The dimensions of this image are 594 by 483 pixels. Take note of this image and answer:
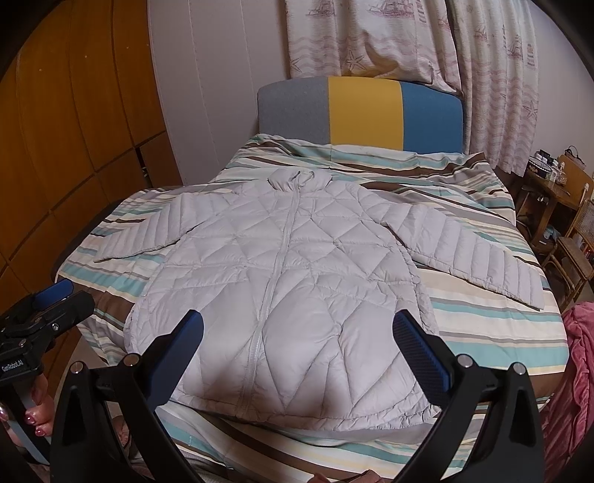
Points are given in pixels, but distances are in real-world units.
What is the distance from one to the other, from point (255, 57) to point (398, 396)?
5.461 ft

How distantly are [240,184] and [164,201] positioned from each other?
0.986 ft

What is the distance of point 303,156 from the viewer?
3.429 ft

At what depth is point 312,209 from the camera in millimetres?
530

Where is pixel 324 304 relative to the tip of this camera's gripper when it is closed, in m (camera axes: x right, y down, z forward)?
(0.038, 0.043, 0.181)

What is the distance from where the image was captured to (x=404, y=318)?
3.77 inches

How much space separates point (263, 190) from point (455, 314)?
549 mm

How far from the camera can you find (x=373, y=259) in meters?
0.391

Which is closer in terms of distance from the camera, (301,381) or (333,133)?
(301,381)

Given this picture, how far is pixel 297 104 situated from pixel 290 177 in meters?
0.672

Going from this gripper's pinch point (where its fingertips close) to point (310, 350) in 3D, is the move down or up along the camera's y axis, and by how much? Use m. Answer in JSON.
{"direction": "down", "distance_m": 0.089}

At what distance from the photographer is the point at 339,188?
0.592 metres

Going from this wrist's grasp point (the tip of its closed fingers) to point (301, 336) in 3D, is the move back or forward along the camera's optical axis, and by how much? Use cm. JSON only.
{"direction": "forward", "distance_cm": 14.3}

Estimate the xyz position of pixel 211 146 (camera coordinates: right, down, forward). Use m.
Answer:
(-0.659, -0.786, 1.561)

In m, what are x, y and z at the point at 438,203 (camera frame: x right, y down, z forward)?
(0.390, -0.121, 0.529)

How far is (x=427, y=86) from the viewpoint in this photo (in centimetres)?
84.1

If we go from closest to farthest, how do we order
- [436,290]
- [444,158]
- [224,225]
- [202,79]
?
[436,290]
[224,225]
[444,158]
[202,79]

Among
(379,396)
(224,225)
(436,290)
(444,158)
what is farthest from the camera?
(444,158)

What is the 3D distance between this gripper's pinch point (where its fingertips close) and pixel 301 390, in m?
0.159

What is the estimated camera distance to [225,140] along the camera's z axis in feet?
4.955

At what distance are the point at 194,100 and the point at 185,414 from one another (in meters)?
1.808

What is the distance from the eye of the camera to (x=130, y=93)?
98.8 centimetres

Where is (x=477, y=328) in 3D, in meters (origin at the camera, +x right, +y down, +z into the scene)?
(0.314, 0.140, 0.282)

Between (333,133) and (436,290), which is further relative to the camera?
(333,133)

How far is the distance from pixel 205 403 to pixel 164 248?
15.74 inches

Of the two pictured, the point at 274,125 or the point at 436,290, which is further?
the point at 274,125

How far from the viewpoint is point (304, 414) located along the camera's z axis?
207mm
